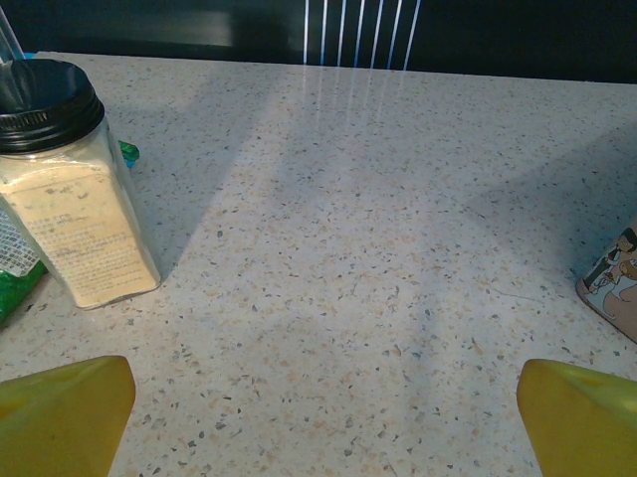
> lateral delta fingertips to the lid
Use millimetres.
Left by 91 millimetres.
> Determine if the end effector, advanced 44 millimetres along its pointing direction, would still be short of the lid. Yes or no?
Yes.
> Quick check: fingertips to the cartoon couple, along the approach axis, how far? Use millimetres.
Around 100 millimetres.
> Give the lateral move that would center the gripper on the cartoon couple. Use millimetres.
Right by 148 millimetres.
